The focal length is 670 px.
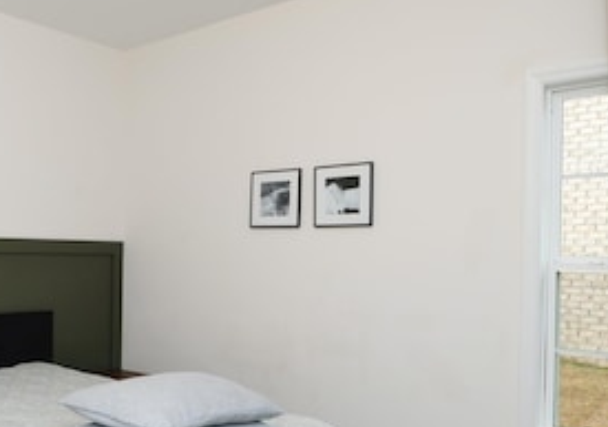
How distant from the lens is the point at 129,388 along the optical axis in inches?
82.5

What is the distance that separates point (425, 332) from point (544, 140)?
3.17 feet

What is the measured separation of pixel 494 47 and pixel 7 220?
2.67 meters

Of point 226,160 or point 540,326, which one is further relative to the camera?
point 226,160

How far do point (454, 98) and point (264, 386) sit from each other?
175cm

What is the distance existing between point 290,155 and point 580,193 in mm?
1380

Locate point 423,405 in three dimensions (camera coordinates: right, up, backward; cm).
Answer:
(53, -90, -318)

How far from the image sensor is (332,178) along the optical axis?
11.5 ft

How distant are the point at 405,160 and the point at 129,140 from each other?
1988 millimetres

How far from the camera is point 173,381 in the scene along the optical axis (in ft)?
7.15

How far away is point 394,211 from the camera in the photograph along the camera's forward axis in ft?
10.9

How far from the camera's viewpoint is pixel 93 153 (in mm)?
4188

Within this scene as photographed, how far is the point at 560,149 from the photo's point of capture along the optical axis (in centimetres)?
307

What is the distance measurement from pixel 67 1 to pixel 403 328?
8.02 feet

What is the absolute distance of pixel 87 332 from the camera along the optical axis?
407cm

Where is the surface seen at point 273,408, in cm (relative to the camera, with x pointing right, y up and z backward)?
(-12, -70, -236)

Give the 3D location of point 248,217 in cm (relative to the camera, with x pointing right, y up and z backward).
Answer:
(-33, -3, -379)

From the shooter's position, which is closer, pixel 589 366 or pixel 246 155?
pixel 589 366

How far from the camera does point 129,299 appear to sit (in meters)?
4.30

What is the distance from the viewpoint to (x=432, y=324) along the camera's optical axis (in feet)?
10.4

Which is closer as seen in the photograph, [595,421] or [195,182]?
[595,421]
